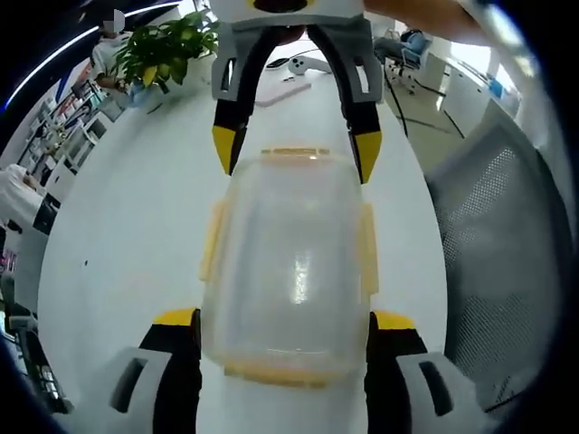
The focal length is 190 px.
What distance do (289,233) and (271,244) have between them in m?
0.02

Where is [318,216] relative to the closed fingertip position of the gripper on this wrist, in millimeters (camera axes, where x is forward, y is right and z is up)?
(40, 31, 57)

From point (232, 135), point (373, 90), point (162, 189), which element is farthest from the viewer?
point (162, 189)

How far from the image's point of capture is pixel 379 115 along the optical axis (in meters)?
0.29

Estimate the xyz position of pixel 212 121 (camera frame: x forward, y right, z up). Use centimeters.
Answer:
(33.4, -15.2, 21.1)

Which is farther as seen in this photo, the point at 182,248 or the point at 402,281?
the point at 182,248

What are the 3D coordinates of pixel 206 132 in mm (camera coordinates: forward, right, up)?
(316, -152, 175)

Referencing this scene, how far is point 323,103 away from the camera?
321 mm

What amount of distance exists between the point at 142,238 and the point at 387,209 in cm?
33.4

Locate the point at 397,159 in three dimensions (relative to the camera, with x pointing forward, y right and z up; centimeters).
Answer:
(23.9, 16.7, 9.6)

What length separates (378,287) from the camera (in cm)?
16.6

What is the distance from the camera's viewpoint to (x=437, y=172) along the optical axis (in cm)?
20.0

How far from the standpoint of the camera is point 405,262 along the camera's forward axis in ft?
0.57

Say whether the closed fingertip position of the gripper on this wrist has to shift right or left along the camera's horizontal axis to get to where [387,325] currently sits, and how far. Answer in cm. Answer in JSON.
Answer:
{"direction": "right", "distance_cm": 5.5}

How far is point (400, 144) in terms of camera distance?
0.26 meters

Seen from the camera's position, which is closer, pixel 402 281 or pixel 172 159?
pixel 402 281

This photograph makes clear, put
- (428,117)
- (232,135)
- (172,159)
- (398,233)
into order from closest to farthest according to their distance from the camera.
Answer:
(232,135)
(398,233)
(172,159)
(428,117)

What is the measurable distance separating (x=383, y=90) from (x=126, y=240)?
36.4 cm

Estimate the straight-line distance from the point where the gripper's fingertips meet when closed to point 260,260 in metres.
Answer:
0.04

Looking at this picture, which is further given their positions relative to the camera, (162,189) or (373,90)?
(162,189)

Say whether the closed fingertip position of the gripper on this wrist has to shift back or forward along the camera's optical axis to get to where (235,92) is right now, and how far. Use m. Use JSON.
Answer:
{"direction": "back", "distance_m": 0.018}

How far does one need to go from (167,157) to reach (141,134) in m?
0.25

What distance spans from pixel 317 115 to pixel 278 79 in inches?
9.37

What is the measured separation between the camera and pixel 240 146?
0.14m

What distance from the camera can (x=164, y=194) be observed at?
254mm

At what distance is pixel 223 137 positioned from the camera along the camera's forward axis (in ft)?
0.42

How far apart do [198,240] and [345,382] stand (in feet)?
0.72
